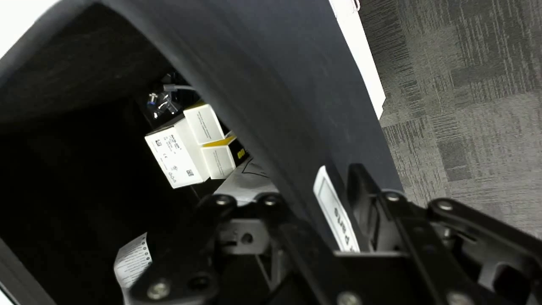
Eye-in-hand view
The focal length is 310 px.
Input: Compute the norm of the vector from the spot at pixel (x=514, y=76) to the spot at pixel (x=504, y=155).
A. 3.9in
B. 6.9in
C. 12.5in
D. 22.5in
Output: C.
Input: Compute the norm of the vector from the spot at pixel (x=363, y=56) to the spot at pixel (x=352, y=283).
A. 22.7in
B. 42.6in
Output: B.
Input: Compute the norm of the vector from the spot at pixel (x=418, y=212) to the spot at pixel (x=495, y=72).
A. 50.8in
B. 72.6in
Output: A.
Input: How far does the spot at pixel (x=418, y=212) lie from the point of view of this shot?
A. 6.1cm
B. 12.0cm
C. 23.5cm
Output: B.
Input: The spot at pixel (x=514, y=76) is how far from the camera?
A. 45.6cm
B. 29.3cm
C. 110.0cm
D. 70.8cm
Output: C.
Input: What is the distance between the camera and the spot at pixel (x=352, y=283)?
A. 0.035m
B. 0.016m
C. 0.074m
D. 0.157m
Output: C.
